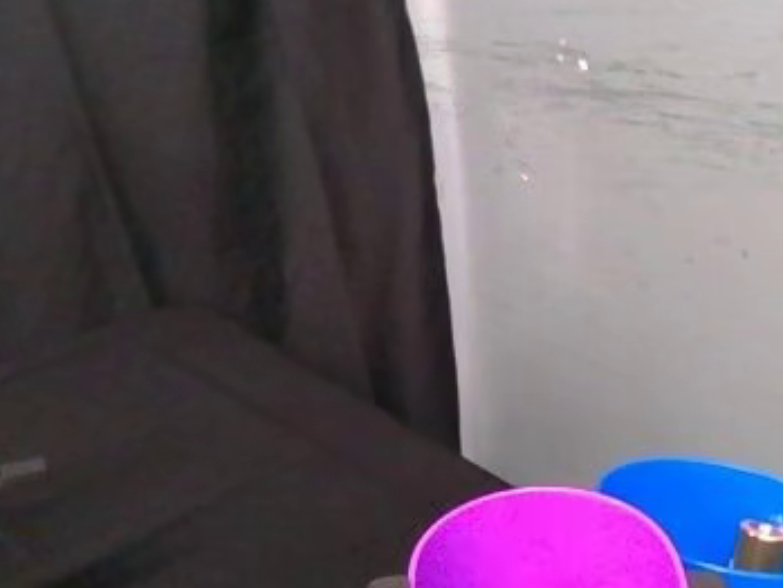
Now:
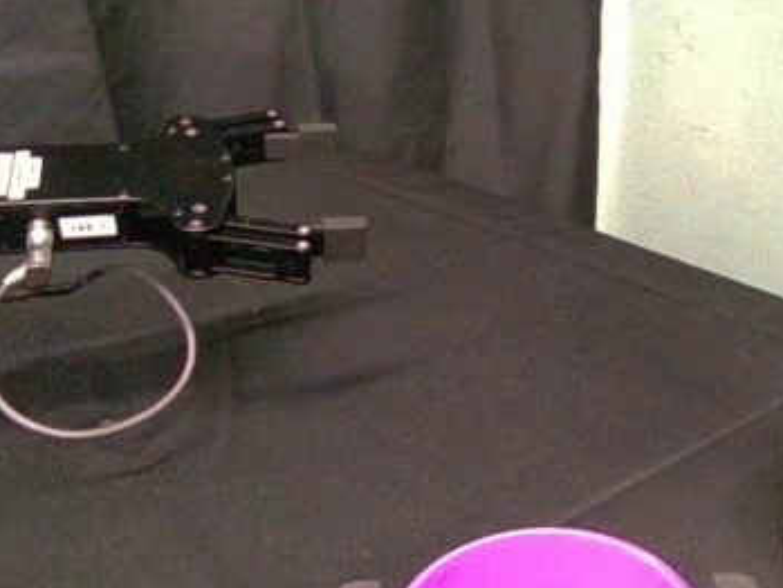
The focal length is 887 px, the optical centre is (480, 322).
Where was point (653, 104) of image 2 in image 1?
[496, 216]
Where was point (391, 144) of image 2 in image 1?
[223, 288]
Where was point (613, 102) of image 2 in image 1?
[457, 212]
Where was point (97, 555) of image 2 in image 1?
out of view
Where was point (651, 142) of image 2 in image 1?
[498, 253]
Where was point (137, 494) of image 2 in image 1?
out of view
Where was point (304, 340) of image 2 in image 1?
out of view
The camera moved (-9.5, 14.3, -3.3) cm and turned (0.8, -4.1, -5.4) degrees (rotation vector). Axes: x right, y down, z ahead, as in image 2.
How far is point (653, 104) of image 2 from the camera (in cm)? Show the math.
Match in image 1: (496, 216)
Lens distortion: small
With the camera's turn undone = (496, 216) rotated by (-0.8, 4.1, 5.4) degrees = (569, 233)
Shift in y = 233 - 104 = 129 px
Pixels from centre = 233 - 322 = -89 px
Depth = (focal length · move down - pixels from centre · move ahead) / shift = (887 · 14.3 - (-89) · (-3.3)) / 129 = (12684.1 - 293.7) / 129 = 12390.4 / 129 = 96.0 cm
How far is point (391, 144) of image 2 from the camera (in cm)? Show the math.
Match in image 1: (223, 288)
Lens distortion: small
With the camera's turn undone = (223, 288) rotated by (-0.8, 4.1, 5.4) degrees = (294, 280)
Shift in y = 280 - 144 = 136 px
Pixels from centre = 280 - 322 = -42 px
Depth = (focal length · move down - pixels from centre · move ahead) / shift = (887 · 14.3 - (-42) · (-3.3)) / 136 = (12684.1 - 138.6) / 136 = 12545.5 / 136 = 92.2 cm
